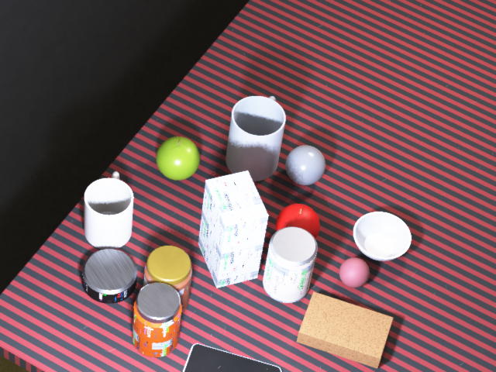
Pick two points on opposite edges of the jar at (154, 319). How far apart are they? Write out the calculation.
Real size ≈ 7.0 cm
Endpoints: (133, 317), (180, 322)
Apparent size = √((180 − 133)² + (322 − 317)²) = 47 px
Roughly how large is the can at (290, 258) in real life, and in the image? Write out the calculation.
Real size ≈ 12.4 cm
Endpoints: (281, 301), (298, 227)
Apparent size = √((298 − 281)² + (301 − 227)²) = 76 px
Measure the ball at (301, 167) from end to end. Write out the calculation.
Real size ≈ 6.4 cm
Endpoints: (291, 179), (318, 151)
Apparent size = √((318 − 291)² + (179 − 151)²) = 39 px
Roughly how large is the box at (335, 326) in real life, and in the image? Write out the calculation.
Real size ≈ 13.0 cm
Endpoints: (304, 316), (385, 343)
Apparent size = √((385 − 304)² + (343 − 316)²) = 85 px
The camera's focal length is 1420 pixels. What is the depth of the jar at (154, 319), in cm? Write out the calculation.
Distance from the camera = focal length × real size / apparent size = 1420 × 7.0 / 47 = 211.5 cm
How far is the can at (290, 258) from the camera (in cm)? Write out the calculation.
Distance from the camera = focal length × real size / apparent size = 1420 × 12.4 / 76 = 231.7 cm
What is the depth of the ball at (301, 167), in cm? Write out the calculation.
Distance from the camera = focal length × real size / apparent size = 1420 × 6.4 / 39 = 233.0 cm
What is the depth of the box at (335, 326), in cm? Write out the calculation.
Distance from the camera = focal length × real size / apparent size = 1420 × 13.0 / 85 = 217.2 cm
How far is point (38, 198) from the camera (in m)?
2.77
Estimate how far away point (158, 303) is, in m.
2.08
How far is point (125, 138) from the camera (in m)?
3.06
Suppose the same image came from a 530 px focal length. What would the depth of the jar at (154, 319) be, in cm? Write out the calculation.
Distance from the camera = focal length × real size / apparent size = 530 × 7.0 / 47 = 78.9 cm
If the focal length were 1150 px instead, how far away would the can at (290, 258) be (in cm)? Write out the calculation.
Distance from the camera = focal length × real size / apparent size = 1150 × 12.4 / 76 = 187.6 cm
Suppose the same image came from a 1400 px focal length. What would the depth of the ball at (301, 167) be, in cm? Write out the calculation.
Distance from the camera = focal length × real size / apparent size = 1400 × 6.4 / 39 = 229.7 cm
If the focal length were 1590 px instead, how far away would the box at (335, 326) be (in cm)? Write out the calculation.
Distance from the camera = focal length × real size / apparent size = 1590 × 13.0 / 85 = 243.2 cm
